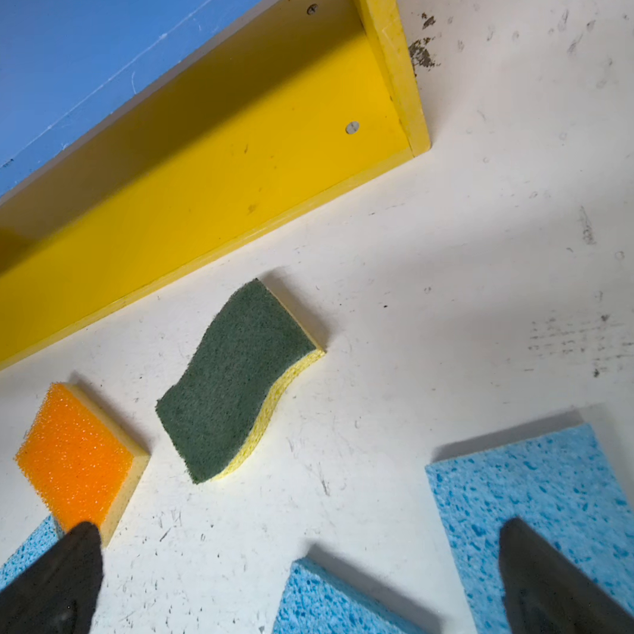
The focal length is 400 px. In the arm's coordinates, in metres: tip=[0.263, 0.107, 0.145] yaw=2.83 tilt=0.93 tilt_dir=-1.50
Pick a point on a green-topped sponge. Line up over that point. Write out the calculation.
Green-topped sponge: at (255, 349)
Where the gripper would land: (412, 504)
Offset right in the picture ≈ -0.083 m
Offset up in the picture ≈ 0.082 m
Picture right, in the arm's axes = (cos(yaw), sin(yaw)) = (cos(2.83), sin(2.83)) = (-0.952, 0.307)
Picture up, in the arm's axes = (-sin(yaw), cos(yaw)) = (-0.307, -0.952)
Move = offset right × picture right + offset up × picture up = -0.083 × (-0.952, 0.307) + 0.082 × (-0.307, -0.952) = (0.054, -0.104) m
Target = tip + move = (0.263, 0.107) + (0.054, -0.104) = (0.317, 0.003) m
Distance to move = √(0.054² + (-0.104)²) = 0.117 m
Lined up to begin with (within 0.02 m)? 0.117 ≥ 0.02, so no
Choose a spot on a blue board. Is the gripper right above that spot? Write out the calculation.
Blue board: at (77, 29)
Where the gripper would land: (412, 504)
Offset right in the picture ≈ -0.119 m
Offset up in the picture ≈ 0.215 m
Picture right, in the arm's axes = (cos(yaw), sin(yaw)) = (cos(2.83), sin(2.83)) = (-0.952, 0.307)
Picture up, in the arm's axes = (-sin(yaw), cos(yaw)) = (-0.307, -0.952)
Move = offset right × picture right + offset up × picture up = -0.119 × (-0.952, 0.307) + 0.215 × (-0.307, -0.952) = (0.047, -0.241) m
Target = tip + move = (0.263, 0.107) + (0.047, -0.241) = (0.310, -0.134) m
Distance to move = √(0.047² + (-0.241)²) = 0.246 m
Lined up (within 0.02 m)? 0.246 ≥ 0.02, so no
